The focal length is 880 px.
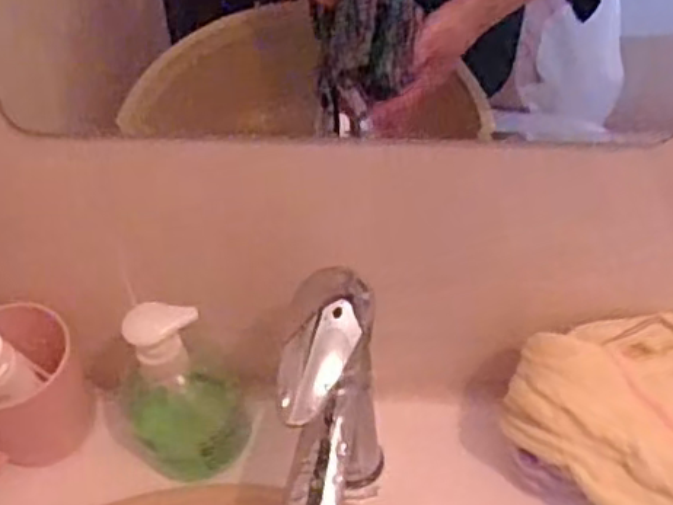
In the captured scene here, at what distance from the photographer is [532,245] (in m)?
0.703

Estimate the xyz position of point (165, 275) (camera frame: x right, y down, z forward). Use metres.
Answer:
(-0.126, 0.017, 0.641)

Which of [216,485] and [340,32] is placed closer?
[216,485]

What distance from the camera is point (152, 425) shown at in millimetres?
643

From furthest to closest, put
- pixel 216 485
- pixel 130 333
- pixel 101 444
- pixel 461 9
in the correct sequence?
pixel 461 9 → pixel 101 444 → pixel 216 485 → pixel 130 333

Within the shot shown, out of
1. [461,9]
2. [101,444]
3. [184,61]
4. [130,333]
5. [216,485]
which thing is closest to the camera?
[130,333]

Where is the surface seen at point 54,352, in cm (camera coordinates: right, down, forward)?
(-20.2, 7.2, 62.5)

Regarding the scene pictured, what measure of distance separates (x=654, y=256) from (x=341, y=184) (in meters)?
0.282

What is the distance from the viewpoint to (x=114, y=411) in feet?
2.251

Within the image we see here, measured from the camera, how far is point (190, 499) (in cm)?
63.2

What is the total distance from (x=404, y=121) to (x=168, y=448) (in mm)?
352

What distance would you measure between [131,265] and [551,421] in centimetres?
31.3

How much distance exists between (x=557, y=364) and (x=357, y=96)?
31.2 cm

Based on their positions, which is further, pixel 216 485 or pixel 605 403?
pixel 216 485

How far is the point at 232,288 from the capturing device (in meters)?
0.642

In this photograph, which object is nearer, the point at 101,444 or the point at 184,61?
the point at 101,444

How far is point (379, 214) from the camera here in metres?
0.662

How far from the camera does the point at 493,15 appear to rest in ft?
2.738

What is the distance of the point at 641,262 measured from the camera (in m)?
0.726

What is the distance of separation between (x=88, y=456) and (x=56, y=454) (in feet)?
0.119

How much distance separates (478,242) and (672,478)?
22.4cm

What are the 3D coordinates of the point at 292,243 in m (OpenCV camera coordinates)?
(-0.032, -0.006, 0.638)

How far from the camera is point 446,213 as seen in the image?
2.236 ft
